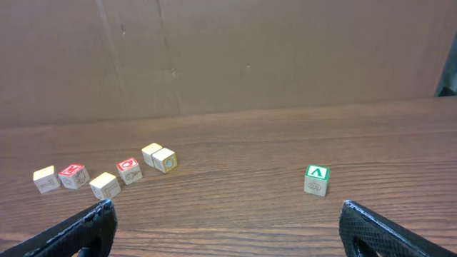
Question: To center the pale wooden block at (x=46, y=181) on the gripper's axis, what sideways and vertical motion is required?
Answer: 311 mm to the left, then 177 mm down.

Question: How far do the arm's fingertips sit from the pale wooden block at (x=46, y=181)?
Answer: Approximately 434 mm.

